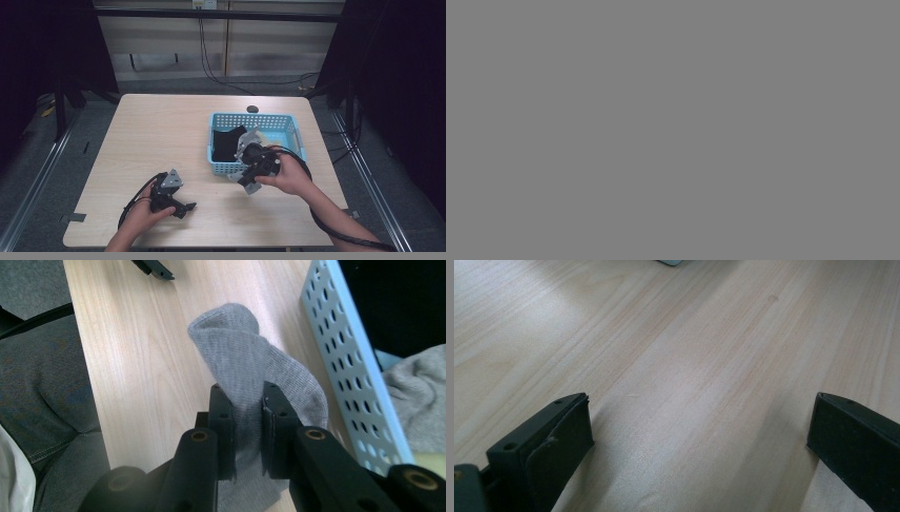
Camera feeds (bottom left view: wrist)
1. Give me the range from the camera to the point at column 22, row 415.
Roughly 310 mm.
2. does the camera sit more than 60 mm from the blue basket near column 342, row 348
Yes or no?
yes
3. Which of the pale garment near column 414, row 391 and the grey sock near column 246, row 360 is the camera farther from?
The pale garment, I'd say.
4. Less than 330 mm between the lens and the point at column 387, row 338? Yes or no?
yes
5. Now find how far the pale garment near column 414, row 391 is from the grey sock near column 246, row 360.
It comes to 142 mm.
